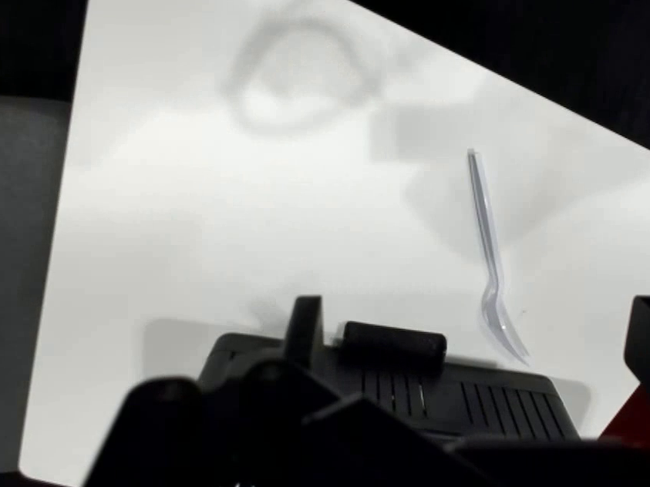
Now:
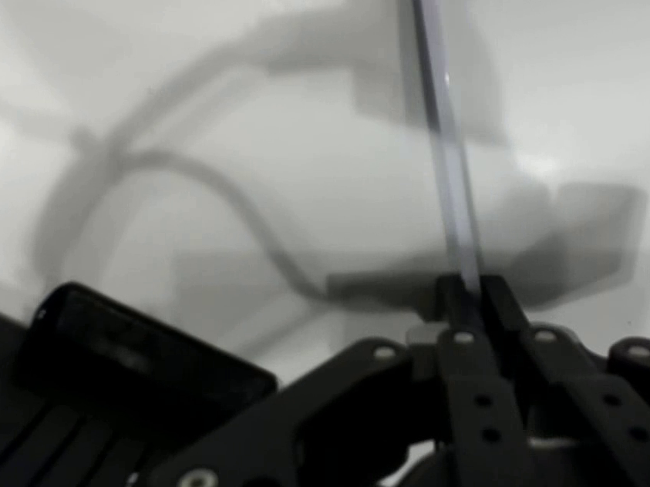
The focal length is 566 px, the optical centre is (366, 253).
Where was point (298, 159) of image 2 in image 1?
[424, 244]
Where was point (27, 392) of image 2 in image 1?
[351, 370]
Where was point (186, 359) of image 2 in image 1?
[402, 340]
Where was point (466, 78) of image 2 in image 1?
[481, 193]
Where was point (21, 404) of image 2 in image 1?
[352, 374]
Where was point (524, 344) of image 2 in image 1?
on the gripper
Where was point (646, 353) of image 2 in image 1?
on the gripper
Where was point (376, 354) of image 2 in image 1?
on the gripper
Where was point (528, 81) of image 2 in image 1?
[506, 186]
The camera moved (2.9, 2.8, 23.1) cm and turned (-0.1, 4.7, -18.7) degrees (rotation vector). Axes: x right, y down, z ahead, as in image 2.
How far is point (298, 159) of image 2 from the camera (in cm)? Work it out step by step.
Same point in image 1: (424, 244)
Lens distortion: small
Corrected for the turn = (424, 244) rotated by (0.1, -4.7, 18.7) degrees = (378, 255)
Shift in y = 255 - 159 = 96 px
Pixels from centre = 255 - 253 = 2 px
Depth = (focal length · move down - pixels from centre · move ahead) / shift = (566 · 2.8 - 2 · 23.1) / 96 = (1584.8 - 46.2) / 96 = 1538.6 / 96 = 16.0 cm
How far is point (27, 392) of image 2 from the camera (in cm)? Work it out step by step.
Same point in image 1: (351, 370)
Lens distortion: small
Corrected for the turn = (351, 370) rotated by (0.1, -4.7, 18.7) degrees = (268, 351)
Shift in x = 268 - 27 = 241 px
Pixels from centre = 268 - 366 = -98 px
Depth = (focal length · move right - pixels from centre · move ahead) / shift = (566 · 2.9 - (-98) · 23.1) / 241 = (1641.4 - (-2263.8)) / 241 = 3905.2 / 241 = 16.2 cm
